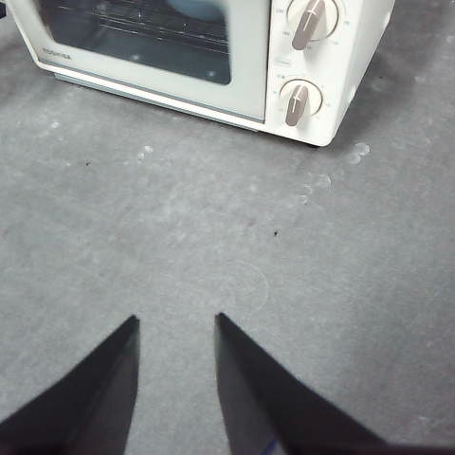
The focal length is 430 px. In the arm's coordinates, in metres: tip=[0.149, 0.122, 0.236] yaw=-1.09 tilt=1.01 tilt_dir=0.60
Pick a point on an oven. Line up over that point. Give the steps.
Oven: pixel (244, 57)
Where the gripper would land: (232, 452)
Error right in the image ≈ 0.039 m
Error up in the image ≈ 0.284 m
Image right, in the arm's axes = (cos(yaw), sin(yaw)) = (cos(-1.09), sin(-1.09)) = (0.462, -0.887)
Image up, in the arm's axes = (-sin(yaw), cos(yaw)) = (0.887, 0.462)
Move = error right × image right + error up × image up = 0.039 × (0.462, -0.887) + 0.284 × (0.887, 0.462) = (0.270, 0.097) m
Target = tip + move = (0.149, 0.122) + (0.270, 0.097) = (0.419, 0.219) m
Distance to move = √(0.270² + 0.097²) = 0.287 m
Lined up before the move (within 0.02 m)? 0.287 ≥ 0.02, so no
